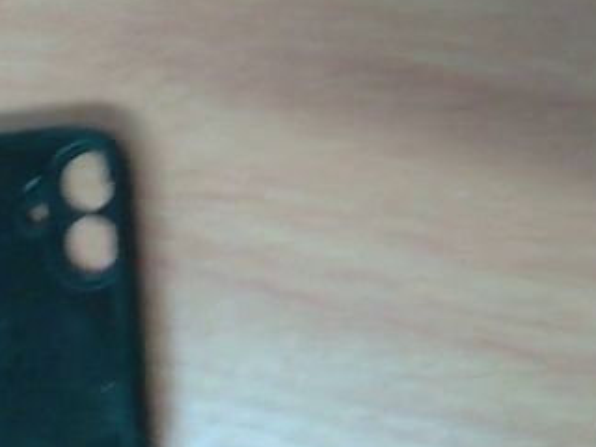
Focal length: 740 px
I'm wondering how far the wooden table near (451, 220) is from the black phone case near (25, 388). Use centimetres. No need to be exact. Answer: Roughly 13 cm
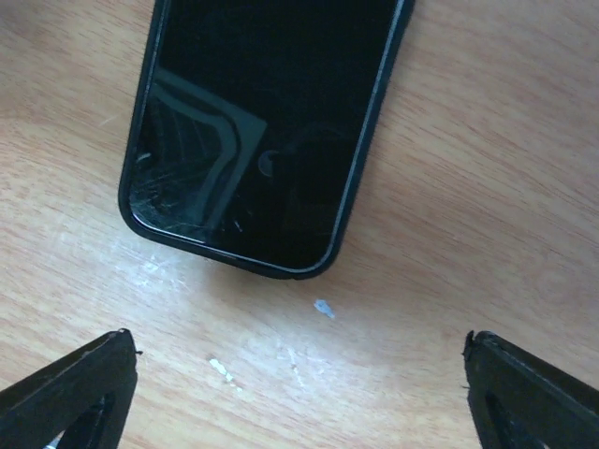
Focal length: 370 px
I'm wondering how far the point at (417, 128) is from the phone near (262, 122). Use centimetres. No need to be exact. Answer: Roughly 5 cm
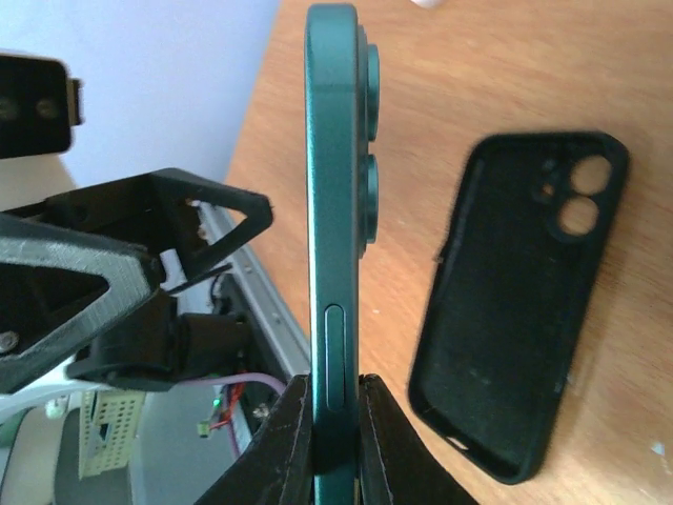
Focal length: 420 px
I'm wondering how far the point at (94, 409) is from the phone near (335, 190). Use centimetres. No need to be exact. Answer: Roughly 89 cm
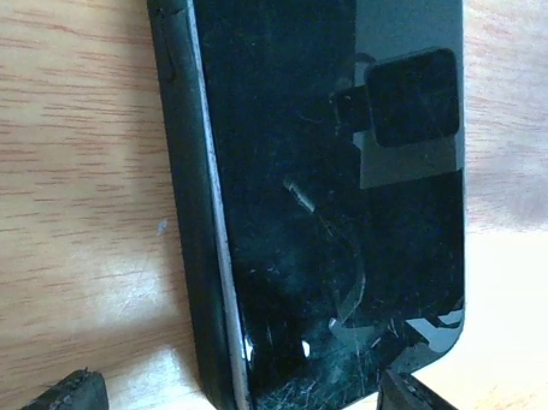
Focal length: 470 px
I'm wondering how far the phone near (339, 164) is from the point at (460, 45). Use centimetres. No need to be exact. Answer: Roughly 5 cm
